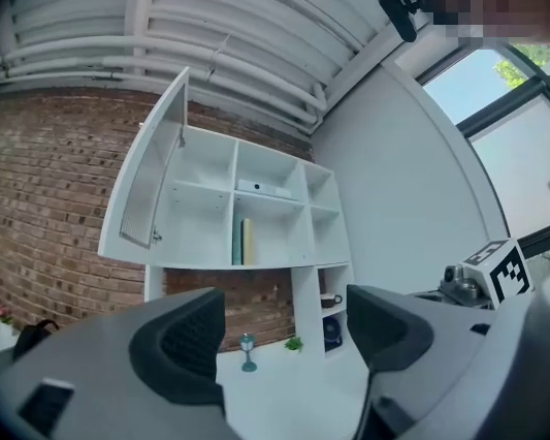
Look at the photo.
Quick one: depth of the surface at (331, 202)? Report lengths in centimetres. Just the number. 105.0
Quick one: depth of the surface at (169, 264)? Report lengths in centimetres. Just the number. 49.6
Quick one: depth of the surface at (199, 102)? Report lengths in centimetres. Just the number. 112.4
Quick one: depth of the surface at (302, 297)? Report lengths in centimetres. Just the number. 83.5
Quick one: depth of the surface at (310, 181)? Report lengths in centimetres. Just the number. 115.2
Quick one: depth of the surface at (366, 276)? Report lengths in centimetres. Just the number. 90.3
